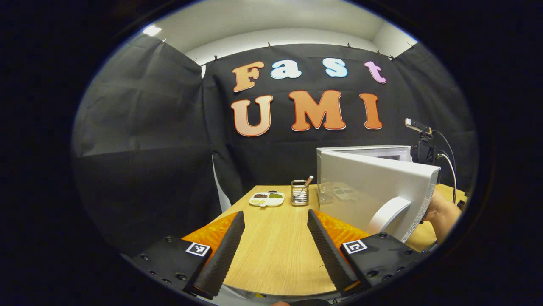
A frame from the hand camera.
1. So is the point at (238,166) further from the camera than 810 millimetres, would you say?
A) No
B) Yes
B
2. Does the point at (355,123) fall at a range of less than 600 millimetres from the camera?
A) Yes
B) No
B
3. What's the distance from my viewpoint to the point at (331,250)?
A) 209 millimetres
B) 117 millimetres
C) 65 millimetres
C
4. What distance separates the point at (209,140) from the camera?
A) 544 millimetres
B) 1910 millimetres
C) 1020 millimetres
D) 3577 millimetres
C
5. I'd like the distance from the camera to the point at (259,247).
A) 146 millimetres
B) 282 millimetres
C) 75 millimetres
B
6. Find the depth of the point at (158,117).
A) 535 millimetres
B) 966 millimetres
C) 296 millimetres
A
